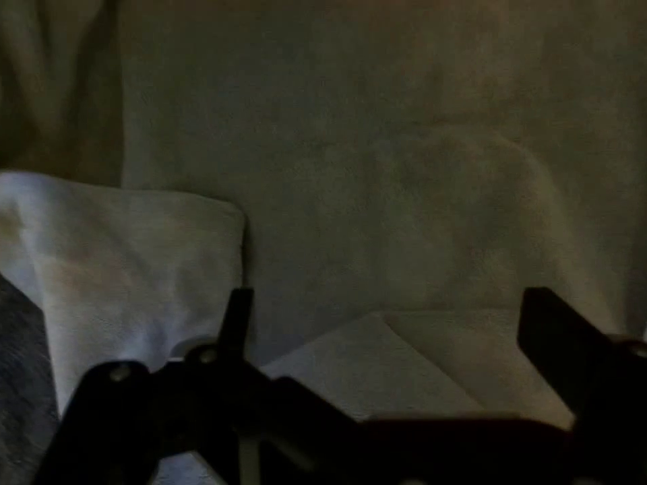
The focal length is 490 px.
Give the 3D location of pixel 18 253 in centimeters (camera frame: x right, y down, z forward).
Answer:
(-30.2, 1.1, 47.4)

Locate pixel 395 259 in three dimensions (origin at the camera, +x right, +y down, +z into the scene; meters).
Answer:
(0.062, 0.015, 0.433)

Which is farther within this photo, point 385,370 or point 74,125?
point 74,125

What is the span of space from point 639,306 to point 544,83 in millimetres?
197

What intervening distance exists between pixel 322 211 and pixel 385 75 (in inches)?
5.14

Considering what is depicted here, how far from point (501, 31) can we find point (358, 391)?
1.043 feet

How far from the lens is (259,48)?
0.439m

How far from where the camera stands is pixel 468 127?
1.418 feet

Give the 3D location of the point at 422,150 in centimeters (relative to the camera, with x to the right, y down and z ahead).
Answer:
(8.6, -8.0, 43.8)

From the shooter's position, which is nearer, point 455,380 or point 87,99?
point 455,380

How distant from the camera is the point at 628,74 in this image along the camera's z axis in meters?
0.415

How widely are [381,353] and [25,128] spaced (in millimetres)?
399

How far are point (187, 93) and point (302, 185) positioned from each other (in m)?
0.135

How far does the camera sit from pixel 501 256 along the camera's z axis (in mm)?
420

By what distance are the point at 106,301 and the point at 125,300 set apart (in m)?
0.015

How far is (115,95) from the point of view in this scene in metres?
0.471

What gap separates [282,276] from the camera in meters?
0.446

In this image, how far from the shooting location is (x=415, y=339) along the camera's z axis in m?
0.408

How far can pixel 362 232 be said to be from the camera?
0.441 meters

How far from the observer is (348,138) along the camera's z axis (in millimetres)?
445
